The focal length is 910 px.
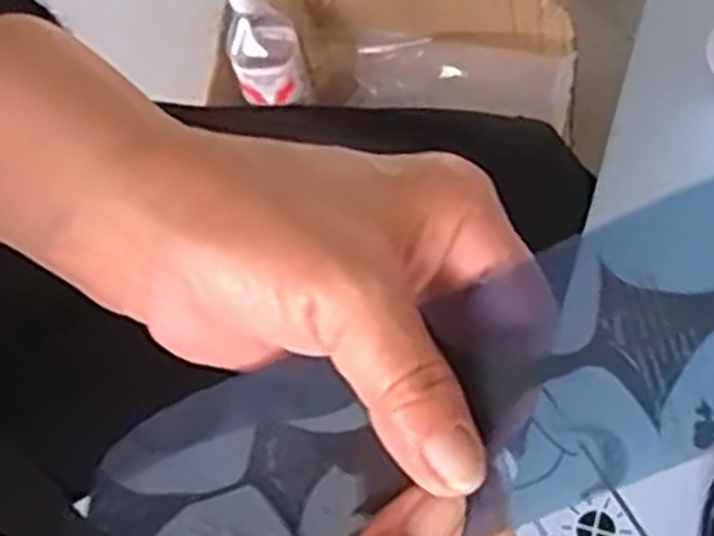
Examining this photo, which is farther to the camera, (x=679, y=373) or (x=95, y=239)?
(x=95, y=239)

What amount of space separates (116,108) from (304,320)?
0.075 meters

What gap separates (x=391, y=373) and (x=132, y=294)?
0.073m

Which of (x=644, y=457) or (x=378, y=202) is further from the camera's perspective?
(x=378, y=202)

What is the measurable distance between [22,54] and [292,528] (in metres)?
0.139

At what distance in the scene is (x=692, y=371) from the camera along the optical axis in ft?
0.658

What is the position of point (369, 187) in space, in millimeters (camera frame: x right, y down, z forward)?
(4, -20, 229)

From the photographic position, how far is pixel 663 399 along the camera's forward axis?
0.203 meters

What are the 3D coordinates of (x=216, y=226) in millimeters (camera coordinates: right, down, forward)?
(-30, -10, 220)

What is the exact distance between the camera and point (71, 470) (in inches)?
14.70

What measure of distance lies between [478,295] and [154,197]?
80 mm

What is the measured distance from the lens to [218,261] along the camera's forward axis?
219 mm

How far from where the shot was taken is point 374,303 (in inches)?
8.37

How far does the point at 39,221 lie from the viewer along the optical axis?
9.73 inches

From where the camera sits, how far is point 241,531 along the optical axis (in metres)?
0.249

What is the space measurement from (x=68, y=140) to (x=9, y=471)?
168mm

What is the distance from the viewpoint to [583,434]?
0.696 feet

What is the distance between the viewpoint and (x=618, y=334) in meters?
0.212

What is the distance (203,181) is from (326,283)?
4.1 centimetres

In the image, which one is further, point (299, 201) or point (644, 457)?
point (299, 201)

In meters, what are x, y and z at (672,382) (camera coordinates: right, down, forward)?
(0.073, 0.027, 0.203)
